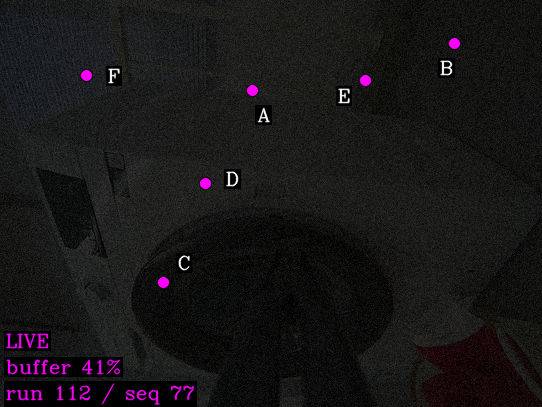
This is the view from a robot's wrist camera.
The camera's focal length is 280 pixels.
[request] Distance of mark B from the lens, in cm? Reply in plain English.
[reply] The distance between the lens and mark B is 66.6 centimeters.
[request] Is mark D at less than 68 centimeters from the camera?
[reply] yep
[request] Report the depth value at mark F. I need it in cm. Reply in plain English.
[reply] Mark F sits 98.2 centimeters from the camera.
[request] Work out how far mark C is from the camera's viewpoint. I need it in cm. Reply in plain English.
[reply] Along the camera's viewing axis, mark C is 43.3 centimeters out.
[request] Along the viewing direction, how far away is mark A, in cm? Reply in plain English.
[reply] The range from the camera to mark A is 106.4 centimeters.
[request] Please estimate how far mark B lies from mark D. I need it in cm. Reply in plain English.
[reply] A straight line from mark B to mark D would be 72.6 centimeters long.
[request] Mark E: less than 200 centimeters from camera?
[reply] yep
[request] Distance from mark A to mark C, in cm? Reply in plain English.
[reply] A straight line from mark C to mark A would be 84.7 centimeters long.
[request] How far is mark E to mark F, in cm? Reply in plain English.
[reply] The 3D distance between mark E and mark F comes to 100.2 centimeters.
